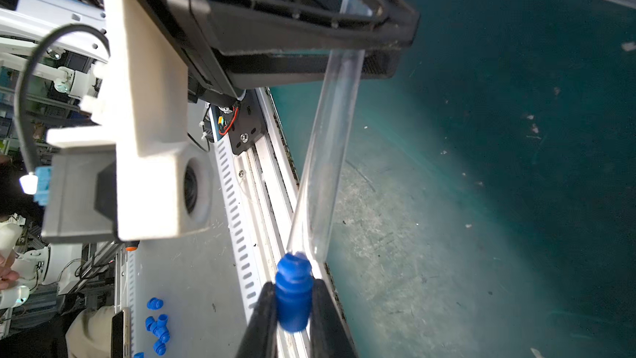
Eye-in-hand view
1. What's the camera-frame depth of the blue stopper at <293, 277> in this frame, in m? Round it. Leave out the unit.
0.08
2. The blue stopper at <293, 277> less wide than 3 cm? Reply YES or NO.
YES
